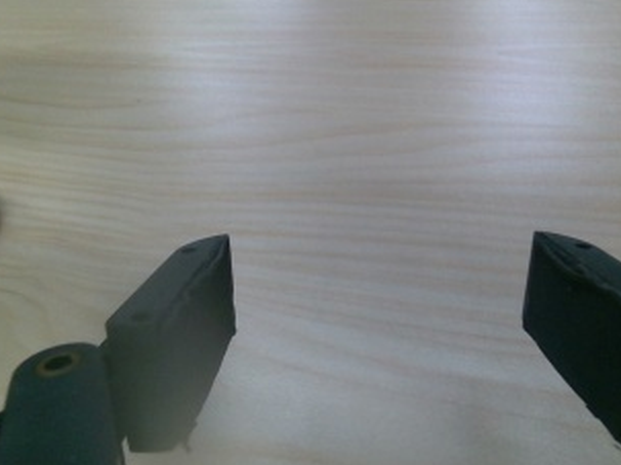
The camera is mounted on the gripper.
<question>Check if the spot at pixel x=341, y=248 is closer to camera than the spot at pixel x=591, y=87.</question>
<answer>yes</answer>
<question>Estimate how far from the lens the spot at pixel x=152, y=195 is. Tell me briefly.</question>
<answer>Roughly 201 millimetres from the viewpoint.</answer>
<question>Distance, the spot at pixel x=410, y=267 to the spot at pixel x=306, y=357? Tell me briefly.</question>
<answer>It's about 49 millimetres.</answer>
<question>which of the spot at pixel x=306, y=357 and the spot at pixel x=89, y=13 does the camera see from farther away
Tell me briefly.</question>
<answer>The spot at pixel x=89, y=13, by depth.</answer>
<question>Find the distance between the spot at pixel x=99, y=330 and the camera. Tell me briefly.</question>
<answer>Around 165 millimetres.</answer>
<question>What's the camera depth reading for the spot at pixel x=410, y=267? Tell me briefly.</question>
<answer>Close to 161 millimetres.</answer>
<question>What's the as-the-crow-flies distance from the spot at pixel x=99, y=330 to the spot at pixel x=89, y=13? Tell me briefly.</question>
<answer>roughly 249 millimetres</answer>
